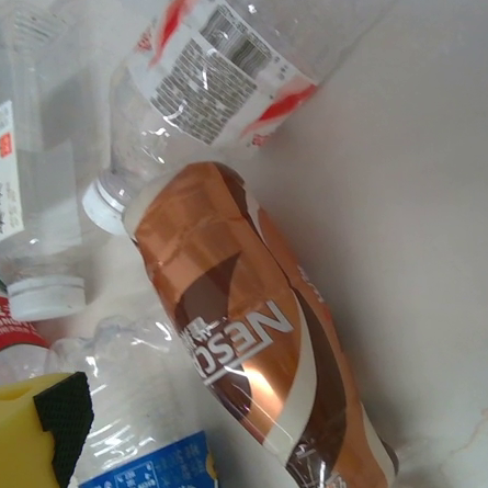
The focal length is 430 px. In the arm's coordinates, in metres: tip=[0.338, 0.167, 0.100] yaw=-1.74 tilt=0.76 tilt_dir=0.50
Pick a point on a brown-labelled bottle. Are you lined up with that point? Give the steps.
Brown-labelled bottle: at (249, 330)
Where the gripper would land if lowered vertically: (414, 349)
Error right in the image ≈ -0.039 m
Error up in the image ≈ 0.010 m
Image right, in the arm's axes = (cos(yaw), sin(yaw)) = (cos(-1.74), sin(-1.74)) = (-0.168, -0.986)
Image up, in the arm's axes = (-sin(yaw), cos(yaw)) = (0.986, -0.168)
Move = error right × image right + error up × image up = -0.039 × (-0.168, -0.986) + 0.010 × (0.986, -0.168) = (0.016, 0.037) m
Goal = tip + move = (0.338, 0.167) + (0.016, 0.037) = (0.354, 0.204) m
Length of the move = √(0.016² + 0.037²) = 0.040 m
Lined up (within 0.02 m)? 0.040 ≥ 0.02, so no
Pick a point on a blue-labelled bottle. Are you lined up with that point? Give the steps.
Blue-labelled bottle: at (149, 461)
Where the gripper would land if lowered vertically: (414, 349)
Error right in the image ≈ -0.096 m
Error up in the image ≈ -0.047 m
Image right, in the arm's axes = (cos(yaw), sin(yaw)) = (cos(-1.74), sin(-1.74)) = (-0.168, -0.986)
Image up, in the arm's axes = (-sin(yaw), cos(yaw)) = (0.986, -0.168)
Move = error right × image right + error up × image up = -0.096 × (-0.168, -0.986) + (-0.047) × (0.986, -0.168) = (-0.030, 0.103) m
Goal = tip + move = (0.338, 0.167) + (-0.030, 0.103) = (0.308, 0.270) m
Length of the move = √((-0.030)² + 0.103²) = 0.107 m
Lined up (within 0.02 m)? 0.107 ≥ 0.02, so no
